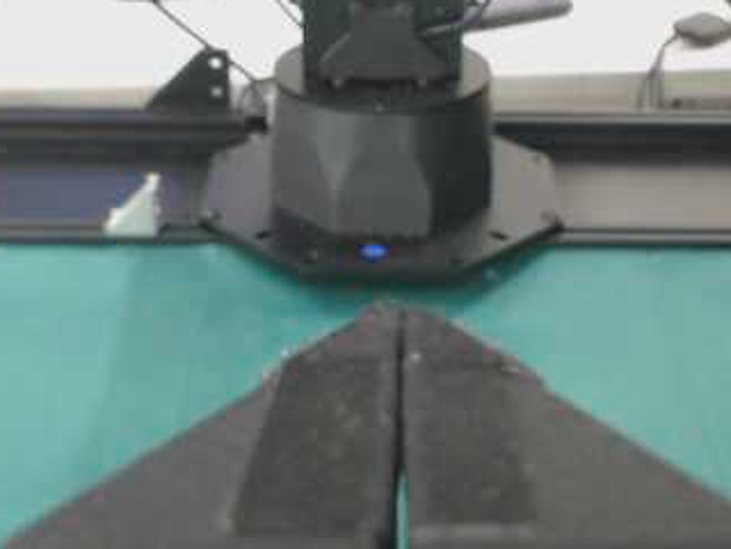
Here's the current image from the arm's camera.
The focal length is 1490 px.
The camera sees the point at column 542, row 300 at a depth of seventy-seven centimetres.
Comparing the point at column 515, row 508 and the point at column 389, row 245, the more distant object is the point at column 389, row 245.
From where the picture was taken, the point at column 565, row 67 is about one hundred twenty-two centimetres away.
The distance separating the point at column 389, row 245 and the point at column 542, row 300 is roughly nine centimetres.
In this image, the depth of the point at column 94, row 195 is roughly eighty-seven centimetres.
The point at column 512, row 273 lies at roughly seventy-nine centimetres from the camera.
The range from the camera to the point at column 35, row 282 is seventy-eight centimetres.
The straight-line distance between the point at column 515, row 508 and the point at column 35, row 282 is seventy-one centimetres.
